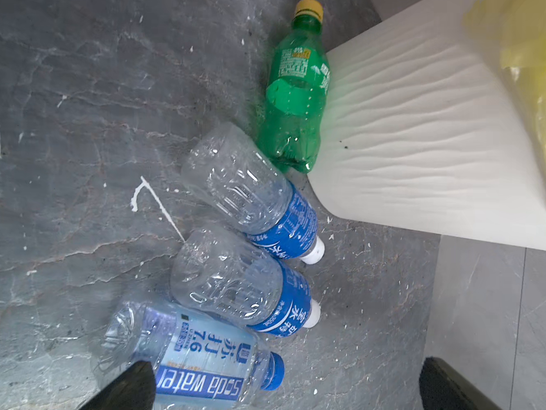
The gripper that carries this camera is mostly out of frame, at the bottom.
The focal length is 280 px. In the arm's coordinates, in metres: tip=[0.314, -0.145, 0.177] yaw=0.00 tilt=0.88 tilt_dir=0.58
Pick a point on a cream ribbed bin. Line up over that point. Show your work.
Cream ribbed bin: at (428, 149)
Spot straight below the gripper: (132, 289)
Offset right in the image ≈ 0.178 m
Offset up in the image ≈ 0.102 m
Image right, in the arm's axes = (cos(yaw), sin(yaw)) = (cos(0.00), sin(0.00)) = (1.000, 0.000)
Image up, in the arm's axes = (-sin(yaw), cos(yaw)) = (0.000, 1.000)
Move = offset right × image right + offset up × image up = 0.178 × (1.000, 0.000) + 0.102 × (0.000, 1.000) = (0.178, 0.102) m
Goal = tip + move = (0.314, -0.145) + (0.178, 0.102) = (0.492, -0.043) m
Distance to move = √(0.178² + 0.102²) = 0.205 m
Lined up already (within 0.02 m)? 0.205 ≥ 0.02, so no
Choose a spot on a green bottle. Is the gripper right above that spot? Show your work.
Green bottle: at (294, 98)
Spot straight below the gripper: (132, 289)
Offset right in the image ≈ 0.120 m
Offset up in the image ≈ 0.151 m
Image right, in the arm's axes = (cos(yaw), sin(yaw)) = (cos(0.00), sin(0.00)) = (1.000, 0.000)
Image up, in the arm's axes = (-sin(yaw), cos(yaw)) = (0.000, 1.000)
Move = offset right × image right + offset up × image up = 0.120 × (1.000, 0.000) + 0.151 × (0.000, 1.000) = (0.120, 0.151) m
Goal = tip + move = (0.314, -0.145) + (0.120, 0.151) = (0.434, 0.006) m
Distance to move = √(0.120² + 0.151²) = 0.193 m
Lined up (within 0.02 m)? 0.193 ≥ 0.02, so no
